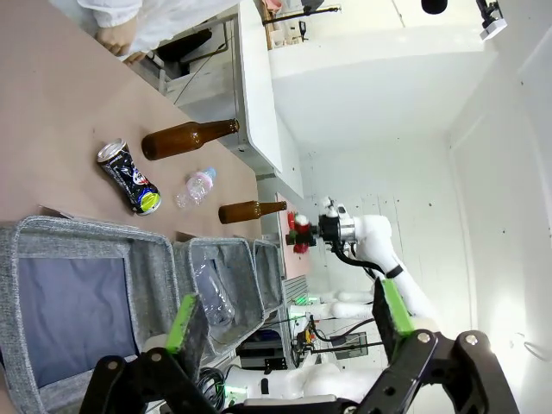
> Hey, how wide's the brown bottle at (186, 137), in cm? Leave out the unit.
5.1
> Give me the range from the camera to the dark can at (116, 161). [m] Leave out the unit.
0.422
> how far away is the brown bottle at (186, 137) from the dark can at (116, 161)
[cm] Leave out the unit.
14.9
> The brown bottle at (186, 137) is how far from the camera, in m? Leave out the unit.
0.535
